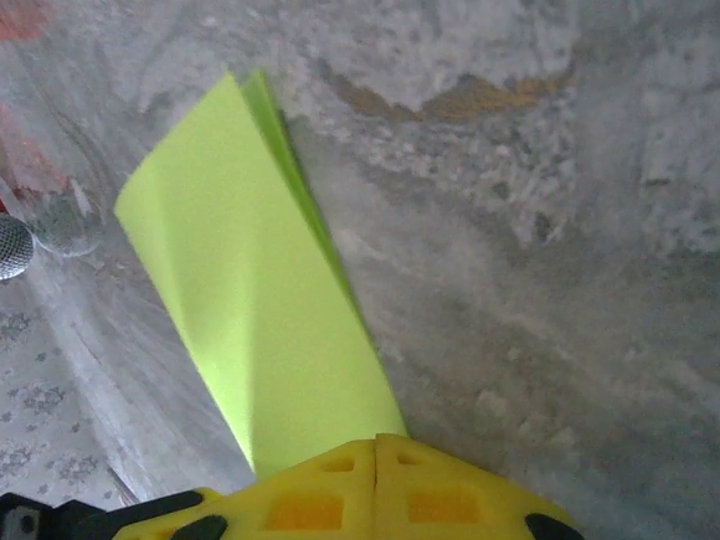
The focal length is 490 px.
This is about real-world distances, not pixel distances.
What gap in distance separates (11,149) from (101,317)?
0.12 metres

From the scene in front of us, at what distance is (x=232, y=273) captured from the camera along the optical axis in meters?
0.12

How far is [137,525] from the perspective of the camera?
153mm

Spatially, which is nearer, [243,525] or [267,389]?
[243,525]

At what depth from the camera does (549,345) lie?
6.3cm

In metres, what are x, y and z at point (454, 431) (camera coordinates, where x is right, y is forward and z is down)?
(0.017, 0.084, 0.028)

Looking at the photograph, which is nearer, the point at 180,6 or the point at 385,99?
the point at 385,99

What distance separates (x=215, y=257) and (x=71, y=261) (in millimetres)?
225

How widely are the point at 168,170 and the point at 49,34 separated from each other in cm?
9.1

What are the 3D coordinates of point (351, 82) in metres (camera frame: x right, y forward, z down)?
(-0.001, 0.072, -0.028)

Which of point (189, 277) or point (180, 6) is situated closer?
point (180, 6)

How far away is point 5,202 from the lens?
431mm

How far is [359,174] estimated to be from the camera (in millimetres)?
78

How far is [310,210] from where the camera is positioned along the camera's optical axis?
9.1 centimetres

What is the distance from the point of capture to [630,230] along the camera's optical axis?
5.0cm

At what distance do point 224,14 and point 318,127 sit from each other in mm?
30

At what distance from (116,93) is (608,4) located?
0.14 m

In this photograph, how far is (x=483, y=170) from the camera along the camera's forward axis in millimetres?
61

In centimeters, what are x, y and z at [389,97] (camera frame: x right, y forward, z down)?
(0.4, 6.8, -2.4)

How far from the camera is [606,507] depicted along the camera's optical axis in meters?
0.07

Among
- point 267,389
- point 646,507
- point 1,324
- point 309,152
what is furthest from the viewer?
point 1,324

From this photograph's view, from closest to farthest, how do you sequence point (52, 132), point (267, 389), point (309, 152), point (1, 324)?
point (309, 152) < point (267, 389) < point (52, 132) < point (1, 324)

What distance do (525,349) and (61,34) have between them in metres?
0.18
